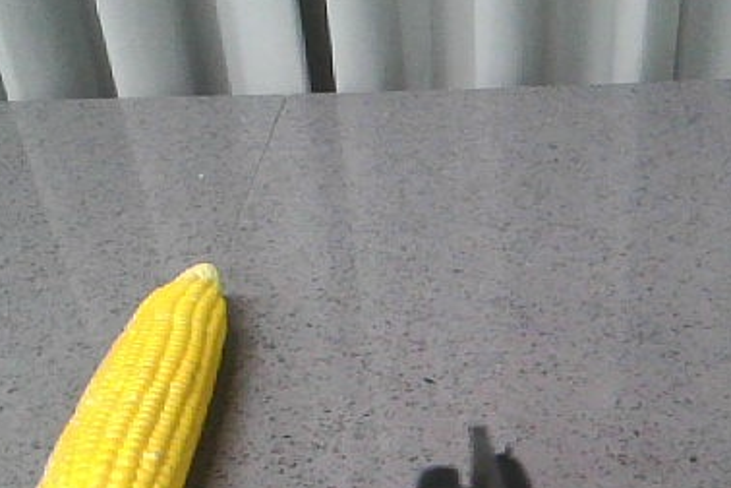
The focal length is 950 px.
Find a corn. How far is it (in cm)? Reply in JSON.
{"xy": [118, 463], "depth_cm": 34.7}
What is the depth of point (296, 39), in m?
0.740
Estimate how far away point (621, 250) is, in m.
0.542
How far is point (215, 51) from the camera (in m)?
0.771
